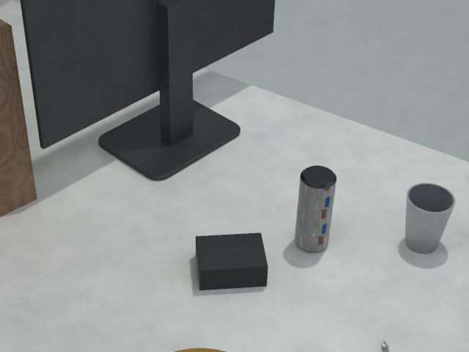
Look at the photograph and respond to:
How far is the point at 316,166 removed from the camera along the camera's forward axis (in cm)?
126.6

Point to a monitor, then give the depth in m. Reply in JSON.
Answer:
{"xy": [133, 64], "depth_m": 1.380}

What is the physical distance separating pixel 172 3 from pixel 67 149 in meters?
0.338

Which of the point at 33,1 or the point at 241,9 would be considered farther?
the point at 241,9

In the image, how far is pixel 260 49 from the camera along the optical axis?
12.182ft

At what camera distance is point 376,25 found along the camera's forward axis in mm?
3918

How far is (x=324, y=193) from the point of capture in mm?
1240

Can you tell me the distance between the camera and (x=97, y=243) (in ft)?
4.330

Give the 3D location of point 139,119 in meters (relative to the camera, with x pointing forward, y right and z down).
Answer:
(1.573, -0.174, -0.104)

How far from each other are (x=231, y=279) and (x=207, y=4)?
1.613ft

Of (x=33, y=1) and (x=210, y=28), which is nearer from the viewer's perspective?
(x=33, y=1)

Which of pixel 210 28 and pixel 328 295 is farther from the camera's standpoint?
pixel 210 28

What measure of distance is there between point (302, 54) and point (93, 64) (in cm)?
245.3

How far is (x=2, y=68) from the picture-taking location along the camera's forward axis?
4.034ft

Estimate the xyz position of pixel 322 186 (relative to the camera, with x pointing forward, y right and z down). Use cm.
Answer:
(123.3, 12.7, 1.5)

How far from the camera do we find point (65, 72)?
4.195ft

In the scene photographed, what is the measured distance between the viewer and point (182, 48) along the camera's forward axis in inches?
55.66

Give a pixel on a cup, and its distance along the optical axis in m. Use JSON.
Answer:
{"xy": [424, 222], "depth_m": 1.272}

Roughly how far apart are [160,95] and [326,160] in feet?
1.019
